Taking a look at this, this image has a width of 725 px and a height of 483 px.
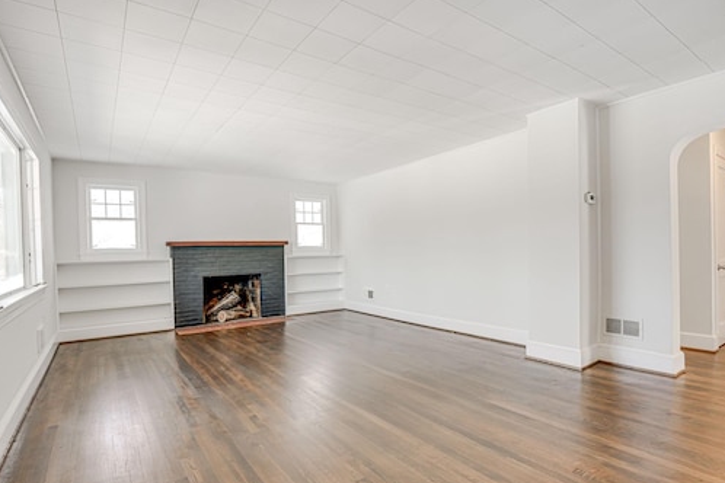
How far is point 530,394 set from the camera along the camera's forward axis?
309 cm

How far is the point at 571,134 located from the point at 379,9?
7.92 feet

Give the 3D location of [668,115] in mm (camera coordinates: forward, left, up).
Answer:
(3499, -2735, 1118)

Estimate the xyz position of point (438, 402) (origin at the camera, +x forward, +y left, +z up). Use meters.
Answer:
(3.03, -0.59, -1.24)

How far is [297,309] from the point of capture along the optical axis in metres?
7.59

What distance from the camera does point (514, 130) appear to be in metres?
4.70

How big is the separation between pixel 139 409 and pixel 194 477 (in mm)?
1297

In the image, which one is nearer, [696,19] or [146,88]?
[696,19]

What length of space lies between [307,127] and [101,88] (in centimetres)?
185

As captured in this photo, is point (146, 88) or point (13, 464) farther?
point (146, 88)

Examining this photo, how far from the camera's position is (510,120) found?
14.2ft

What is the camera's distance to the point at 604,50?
281 centimetres

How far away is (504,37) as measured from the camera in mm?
2637

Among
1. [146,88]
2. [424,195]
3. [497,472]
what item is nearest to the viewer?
[497,472]

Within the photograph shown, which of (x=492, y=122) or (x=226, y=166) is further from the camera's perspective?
(x=226, y=166)

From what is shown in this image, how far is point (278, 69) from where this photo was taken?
123 inches

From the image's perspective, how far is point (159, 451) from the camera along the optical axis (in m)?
2.42

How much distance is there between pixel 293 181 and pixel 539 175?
15.8ft

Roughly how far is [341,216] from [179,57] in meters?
5.40

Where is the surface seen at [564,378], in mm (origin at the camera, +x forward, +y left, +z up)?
(3439, -1789, -1218)

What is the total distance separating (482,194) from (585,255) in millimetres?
1728

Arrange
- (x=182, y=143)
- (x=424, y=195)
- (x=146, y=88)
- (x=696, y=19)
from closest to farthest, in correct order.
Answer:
(x=696, y=19) < (x=146, y=88) < (x=182, y=143) < (x=424, y=195)

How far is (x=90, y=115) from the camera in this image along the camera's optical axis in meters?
4.15
